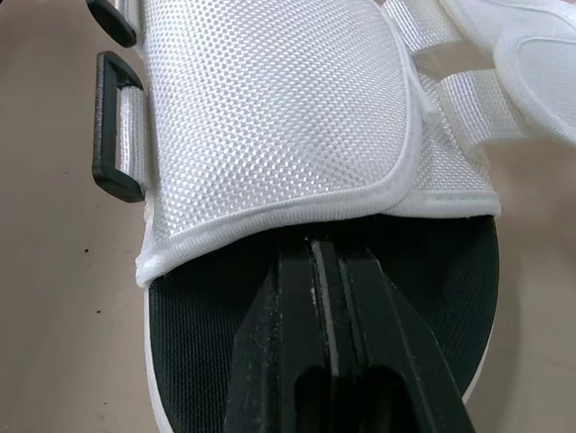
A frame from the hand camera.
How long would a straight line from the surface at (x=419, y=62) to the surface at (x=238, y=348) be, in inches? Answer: 4.1 inches
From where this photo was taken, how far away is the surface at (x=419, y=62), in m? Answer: 0.123 meters
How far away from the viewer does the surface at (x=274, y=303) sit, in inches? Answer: 2.7 inches
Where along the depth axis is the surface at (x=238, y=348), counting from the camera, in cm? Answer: 6.4 centimeters
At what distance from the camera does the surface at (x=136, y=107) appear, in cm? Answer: 9.3 centimeters
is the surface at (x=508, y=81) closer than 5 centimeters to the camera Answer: no
